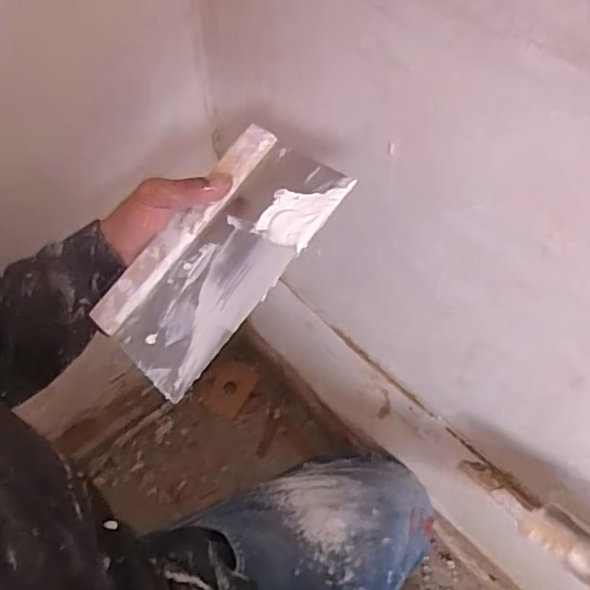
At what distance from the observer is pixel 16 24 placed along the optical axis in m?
0.48

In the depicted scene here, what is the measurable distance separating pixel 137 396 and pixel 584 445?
64.4 centimetres

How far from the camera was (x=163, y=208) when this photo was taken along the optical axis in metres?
0.44

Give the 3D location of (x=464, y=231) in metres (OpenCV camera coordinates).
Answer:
(0.129, -0.048, 0.432)

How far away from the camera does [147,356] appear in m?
0.41

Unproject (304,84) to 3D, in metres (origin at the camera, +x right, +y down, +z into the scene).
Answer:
(0.009, -0.188, 0.508)

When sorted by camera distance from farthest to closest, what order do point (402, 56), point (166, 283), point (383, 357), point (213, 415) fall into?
point (213, 415) → point (383, 357) → point (166, 283) → point (402, 56)

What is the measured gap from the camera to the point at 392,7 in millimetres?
373

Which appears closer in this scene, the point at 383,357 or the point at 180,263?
the point at 180,263

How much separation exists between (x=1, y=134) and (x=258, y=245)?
0.32 m

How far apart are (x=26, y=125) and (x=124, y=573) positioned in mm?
431

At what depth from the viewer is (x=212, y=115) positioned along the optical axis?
65.7cm

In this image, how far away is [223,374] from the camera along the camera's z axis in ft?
3.31

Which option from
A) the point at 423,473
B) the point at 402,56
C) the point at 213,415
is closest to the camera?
the point at 402,56

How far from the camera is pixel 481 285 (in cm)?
44.8

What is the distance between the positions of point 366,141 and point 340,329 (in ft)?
0.92

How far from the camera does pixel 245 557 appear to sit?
549 millimetres

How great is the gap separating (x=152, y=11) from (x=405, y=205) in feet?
0.99

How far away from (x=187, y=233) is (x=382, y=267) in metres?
0.20

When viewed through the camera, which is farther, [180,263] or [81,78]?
[81,78]

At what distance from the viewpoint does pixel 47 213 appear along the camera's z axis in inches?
24.43

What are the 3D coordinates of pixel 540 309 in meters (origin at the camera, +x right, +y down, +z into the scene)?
(0.180, 0.010, 0.417)

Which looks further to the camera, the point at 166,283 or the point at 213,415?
the point at 213,415
